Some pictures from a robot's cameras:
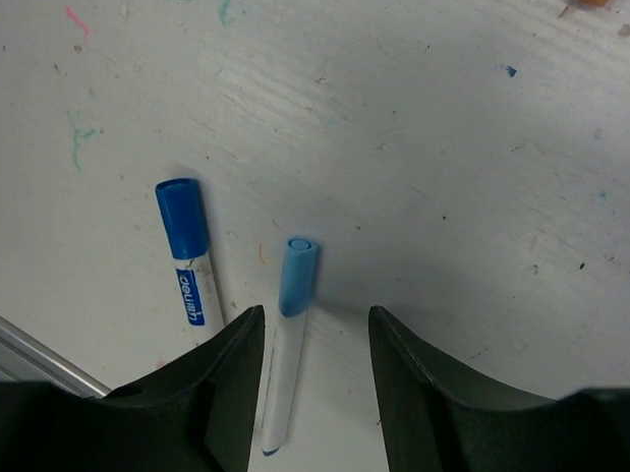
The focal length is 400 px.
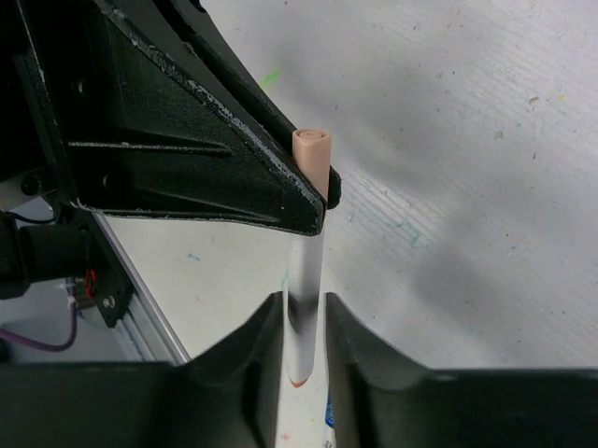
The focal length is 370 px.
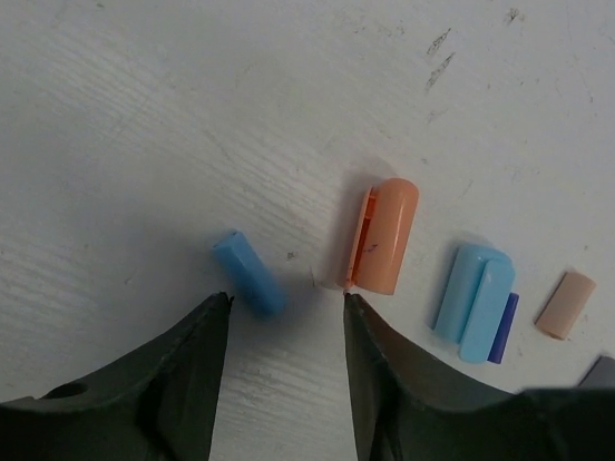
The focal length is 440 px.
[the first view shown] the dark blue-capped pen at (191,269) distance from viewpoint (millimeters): 166
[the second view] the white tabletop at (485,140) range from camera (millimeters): 168
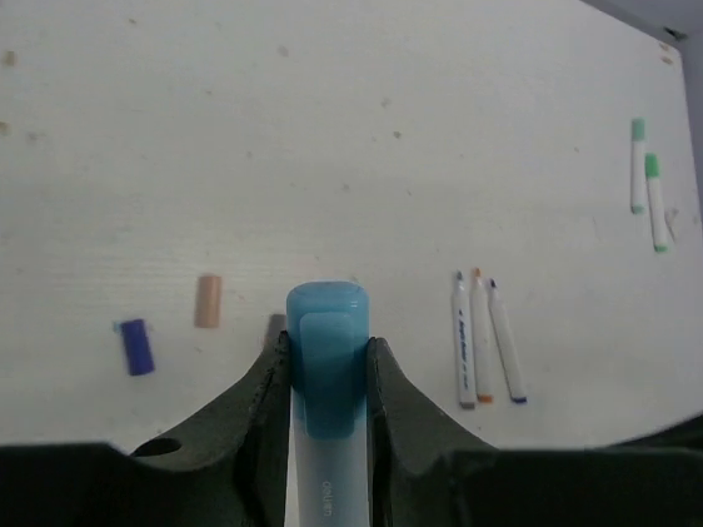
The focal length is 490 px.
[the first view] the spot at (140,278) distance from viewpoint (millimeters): 197
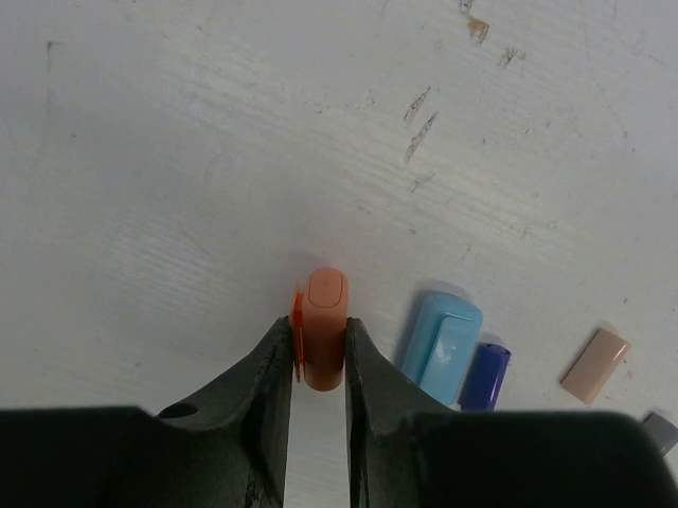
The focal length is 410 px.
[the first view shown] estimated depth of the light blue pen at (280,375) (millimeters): 188
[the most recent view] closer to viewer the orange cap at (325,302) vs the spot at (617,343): orange cap at (325,302)
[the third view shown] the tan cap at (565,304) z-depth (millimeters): 191
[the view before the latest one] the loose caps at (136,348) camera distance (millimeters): 267
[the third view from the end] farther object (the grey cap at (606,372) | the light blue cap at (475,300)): grey cap
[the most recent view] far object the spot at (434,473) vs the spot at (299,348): spot at (299,348)
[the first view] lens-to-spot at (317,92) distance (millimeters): 134
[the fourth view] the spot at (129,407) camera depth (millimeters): 269
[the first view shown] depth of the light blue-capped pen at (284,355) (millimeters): 176
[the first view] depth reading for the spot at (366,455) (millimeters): 193
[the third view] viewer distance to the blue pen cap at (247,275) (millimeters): 148
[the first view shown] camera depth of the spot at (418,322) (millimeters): 155
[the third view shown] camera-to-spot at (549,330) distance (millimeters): 190
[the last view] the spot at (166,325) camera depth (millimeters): 155
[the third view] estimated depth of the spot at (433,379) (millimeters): 80
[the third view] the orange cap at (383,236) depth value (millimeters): 147
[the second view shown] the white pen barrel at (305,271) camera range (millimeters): 137
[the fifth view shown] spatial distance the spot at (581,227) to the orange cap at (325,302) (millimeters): 107
